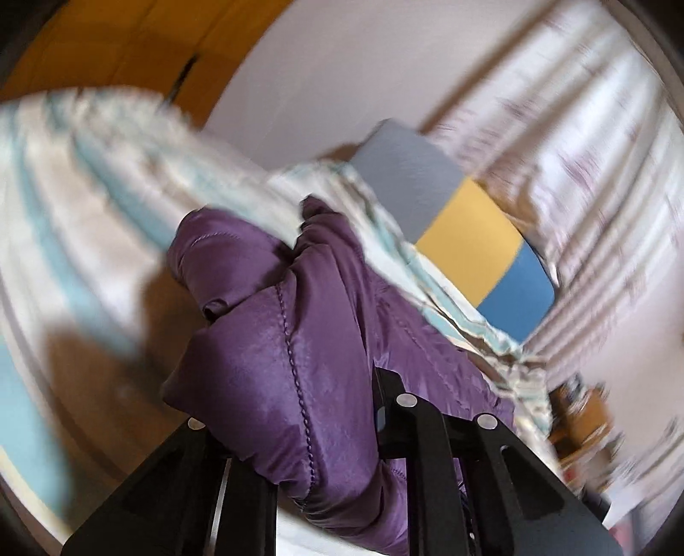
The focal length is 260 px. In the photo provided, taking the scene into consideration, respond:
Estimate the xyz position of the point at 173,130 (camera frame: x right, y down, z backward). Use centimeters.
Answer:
(-31.3, -28.8, -35.2)

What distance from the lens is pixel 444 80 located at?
2.796ft

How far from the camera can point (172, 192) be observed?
254 mm

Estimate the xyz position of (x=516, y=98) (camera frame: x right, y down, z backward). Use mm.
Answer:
(749, -805, -724)

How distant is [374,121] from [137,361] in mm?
1230

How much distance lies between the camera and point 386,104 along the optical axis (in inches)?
38.39

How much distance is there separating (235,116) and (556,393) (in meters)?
2.484

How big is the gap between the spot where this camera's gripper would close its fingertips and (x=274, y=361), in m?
0.070

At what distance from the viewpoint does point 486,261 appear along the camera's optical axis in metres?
0.898

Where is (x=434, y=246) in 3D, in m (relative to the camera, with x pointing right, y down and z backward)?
(0.328, -0.142, -0.894)

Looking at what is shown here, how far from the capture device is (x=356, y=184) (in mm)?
818

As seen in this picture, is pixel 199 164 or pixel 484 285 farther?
pixel 484 285

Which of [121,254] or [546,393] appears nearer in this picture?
[121,254]

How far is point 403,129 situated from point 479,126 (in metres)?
0.367

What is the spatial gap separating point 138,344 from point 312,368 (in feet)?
0.461

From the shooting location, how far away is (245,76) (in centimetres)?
102.3

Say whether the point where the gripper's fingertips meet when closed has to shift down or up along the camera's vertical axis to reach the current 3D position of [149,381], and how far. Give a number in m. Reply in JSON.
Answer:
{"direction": "down", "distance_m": 0.024}

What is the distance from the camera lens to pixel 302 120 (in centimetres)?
109.2

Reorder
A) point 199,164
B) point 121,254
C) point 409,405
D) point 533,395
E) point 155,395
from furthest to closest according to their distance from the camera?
point 533,395 > point 199,164 > point 121,254 > point 155,395 > point 409,405

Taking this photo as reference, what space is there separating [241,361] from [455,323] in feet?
3.084

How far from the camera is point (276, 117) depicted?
3.630 feet

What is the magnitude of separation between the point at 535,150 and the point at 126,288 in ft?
4.118

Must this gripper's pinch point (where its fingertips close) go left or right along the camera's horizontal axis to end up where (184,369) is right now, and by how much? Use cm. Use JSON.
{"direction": "left", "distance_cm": 4.4}

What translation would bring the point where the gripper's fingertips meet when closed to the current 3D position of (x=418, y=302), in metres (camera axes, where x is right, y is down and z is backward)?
(0.160, 0.000, -0.405)

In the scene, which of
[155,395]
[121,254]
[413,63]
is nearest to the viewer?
[155,395]

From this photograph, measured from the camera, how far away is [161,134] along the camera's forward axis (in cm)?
32.0

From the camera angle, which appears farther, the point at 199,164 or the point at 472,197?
the point at 472,197
